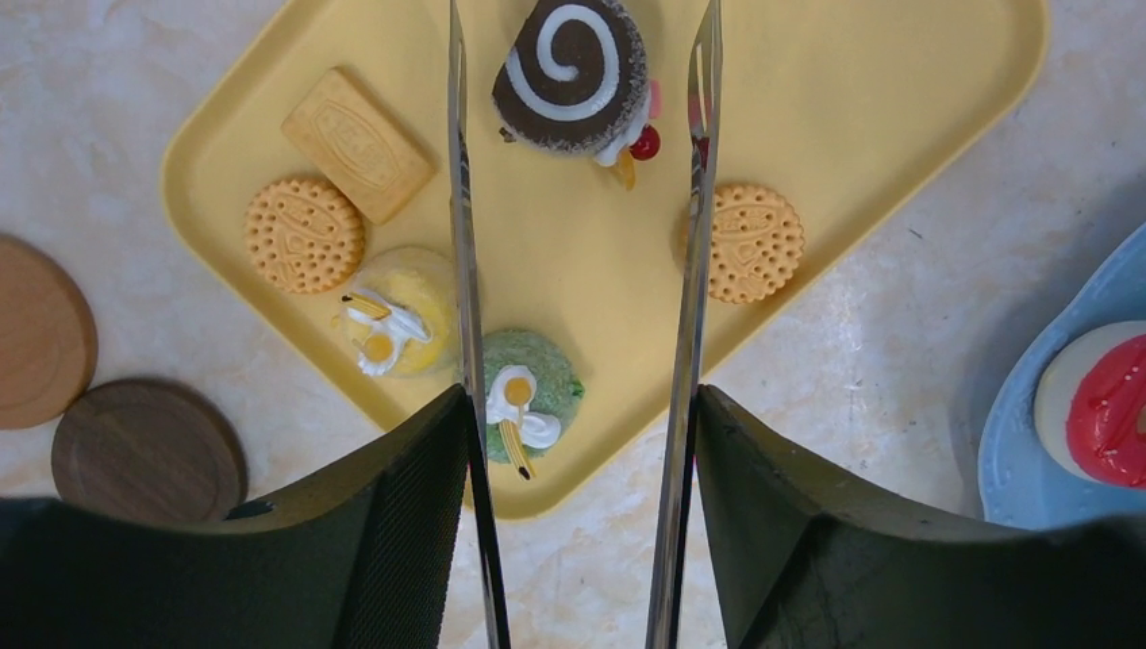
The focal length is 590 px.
Approaching the pink donut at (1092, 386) to sweep it apart from the orange biscuit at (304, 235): come at it from the left or right, in camera terms?
Answer: left
To shift a zoomed-in viewing window from the green cake over to the pink donut, would the window move right or left?
Answer: right
With x increasing to the right across the image, is the x-coordinate of the orange biscuit less than that of the green cake?
Answer: yes
